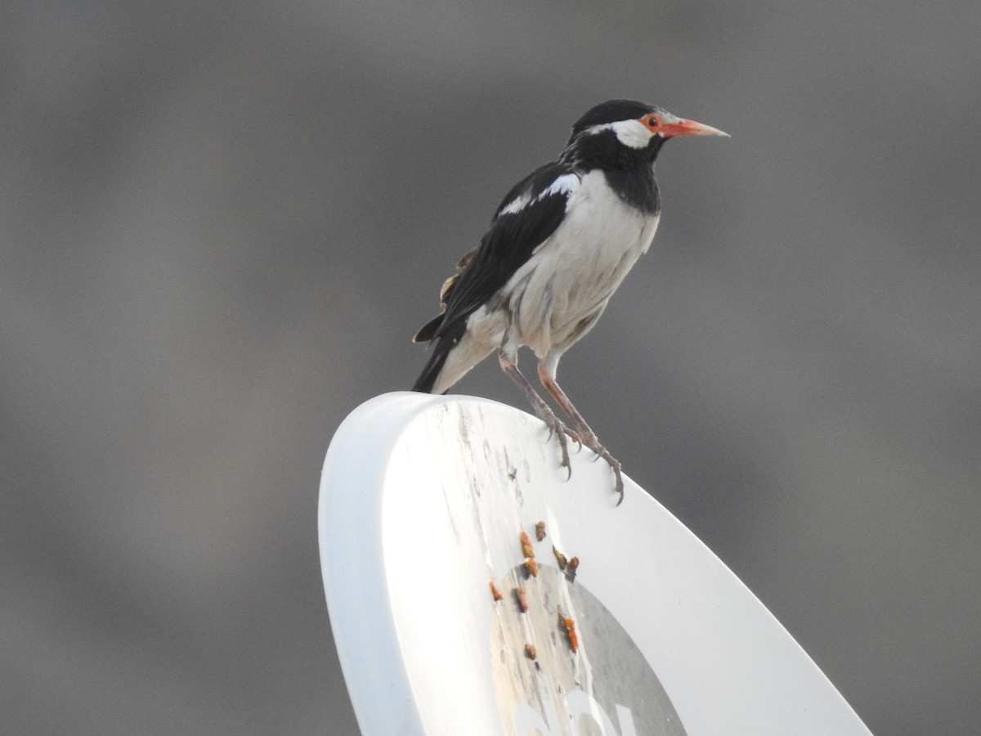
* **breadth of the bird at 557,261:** 7.1 centimeters.
